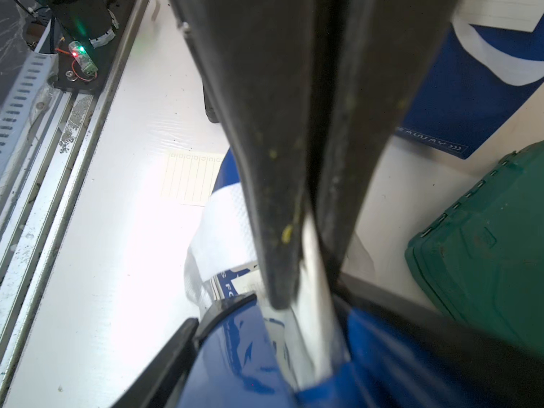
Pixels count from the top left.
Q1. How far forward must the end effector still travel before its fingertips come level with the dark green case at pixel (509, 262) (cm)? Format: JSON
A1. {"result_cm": 13.1}

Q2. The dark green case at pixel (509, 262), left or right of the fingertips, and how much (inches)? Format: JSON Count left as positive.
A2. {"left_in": -9.5}

